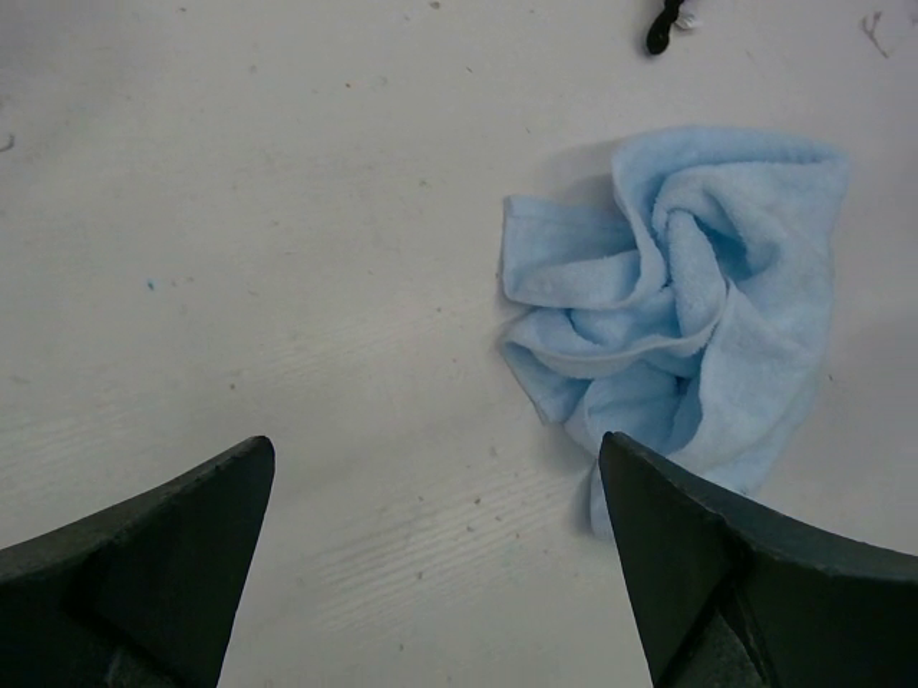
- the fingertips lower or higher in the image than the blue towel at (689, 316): lower
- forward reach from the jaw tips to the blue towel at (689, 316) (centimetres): 12.9
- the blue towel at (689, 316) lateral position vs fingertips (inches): 5.0 right
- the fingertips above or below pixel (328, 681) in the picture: above
